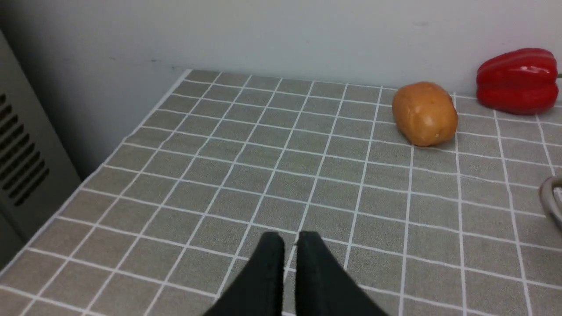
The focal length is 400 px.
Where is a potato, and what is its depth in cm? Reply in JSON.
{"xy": [423, 113], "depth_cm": 40.3}
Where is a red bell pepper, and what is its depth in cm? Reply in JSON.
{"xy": [517, 80], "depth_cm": 44.3}
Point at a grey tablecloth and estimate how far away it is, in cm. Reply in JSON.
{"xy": [246, 175], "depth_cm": 40.9}
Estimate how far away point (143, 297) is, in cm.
30.6
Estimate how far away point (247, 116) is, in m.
0.49
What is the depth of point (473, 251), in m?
0.33
